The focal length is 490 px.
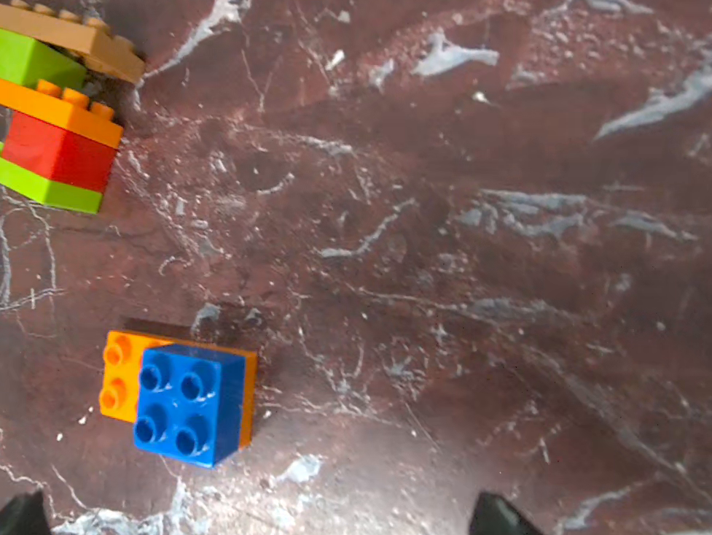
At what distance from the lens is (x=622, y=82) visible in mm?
163

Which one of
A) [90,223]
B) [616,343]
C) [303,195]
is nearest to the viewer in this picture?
[616,343]

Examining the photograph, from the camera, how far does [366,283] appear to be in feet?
0.580

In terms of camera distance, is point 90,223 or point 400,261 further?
point 90,223

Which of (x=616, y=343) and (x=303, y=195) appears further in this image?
(x=303, y=195)

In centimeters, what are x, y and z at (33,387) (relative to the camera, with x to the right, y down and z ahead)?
(-15.1, 5.3, 20.7)

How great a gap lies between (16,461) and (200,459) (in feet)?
0.401

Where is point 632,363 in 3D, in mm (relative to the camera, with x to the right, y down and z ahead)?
(75, 24, 160)

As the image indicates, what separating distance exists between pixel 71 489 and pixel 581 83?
24.2 cm

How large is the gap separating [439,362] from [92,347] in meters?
0.144

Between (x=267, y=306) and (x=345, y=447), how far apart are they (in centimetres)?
5.3

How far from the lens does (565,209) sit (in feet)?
0.540

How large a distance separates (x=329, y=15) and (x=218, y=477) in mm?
169

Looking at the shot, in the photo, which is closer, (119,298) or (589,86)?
(589,86)

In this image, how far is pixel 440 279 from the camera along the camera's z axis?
171 millimetres

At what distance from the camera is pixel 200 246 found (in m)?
0.191

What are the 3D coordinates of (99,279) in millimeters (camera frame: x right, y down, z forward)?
(-114, 5, 201)

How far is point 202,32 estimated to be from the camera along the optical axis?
0.638 feet

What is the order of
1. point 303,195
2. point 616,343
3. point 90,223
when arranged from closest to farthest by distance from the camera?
point 616,343
point 303,195
point 90,223

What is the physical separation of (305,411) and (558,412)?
0.258 ft

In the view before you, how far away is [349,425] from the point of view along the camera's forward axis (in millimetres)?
176

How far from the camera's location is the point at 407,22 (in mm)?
177

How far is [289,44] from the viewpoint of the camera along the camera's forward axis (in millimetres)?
186
